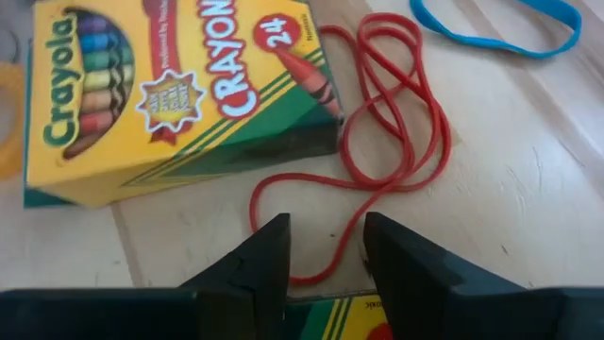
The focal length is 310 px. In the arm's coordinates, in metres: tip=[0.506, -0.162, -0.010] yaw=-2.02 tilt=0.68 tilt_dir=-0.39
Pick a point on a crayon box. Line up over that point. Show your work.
Crayon box: at (170, 90)
Going straight down, the gripper lands at: (332, 227)
Offset right in the picture ≈ -0.051 m
Offset up in the picture ≈ 0.040 m
Picture right, in the arm's axes = (cos(yaw), sin(yaw)) = (cos(-2.02), sin(-2.02)) = (-0.434, -0.901)
Picture up, in the arm's axes = (-sin(yaw), cos(yaw)) = (0.901, -0.434)
Move = offset right · picture right + offset up · picture up = -0.051 · (-0.434, -0.901) + 0.040 · (0.901, -0.434) = (0.058, 0.029) m
Target = tip + move = (0.506, -0.162) + (0.058, 0.029) = (0.564, -0.133) m
Distance to move = √(0.058² + 0.029²) = 0.065 m
Already lined up (within 0.02 m)? 0.065 ≥ 0.02, so no
